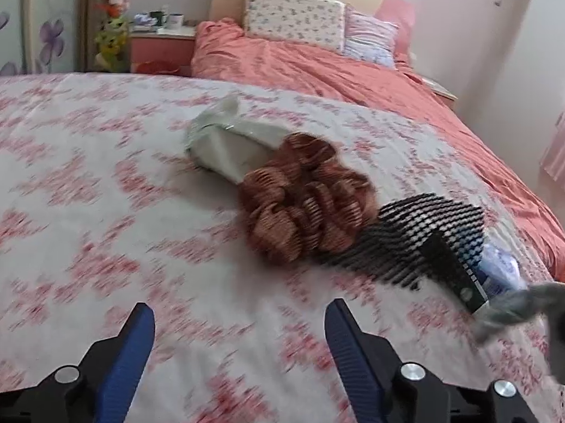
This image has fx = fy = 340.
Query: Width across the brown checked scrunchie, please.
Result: 7.2 cm
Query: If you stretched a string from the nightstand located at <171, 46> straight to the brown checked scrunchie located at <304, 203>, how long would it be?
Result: 196.2 cm
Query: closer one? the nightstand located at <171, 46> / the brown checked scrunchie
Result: the brown checked scrunchie
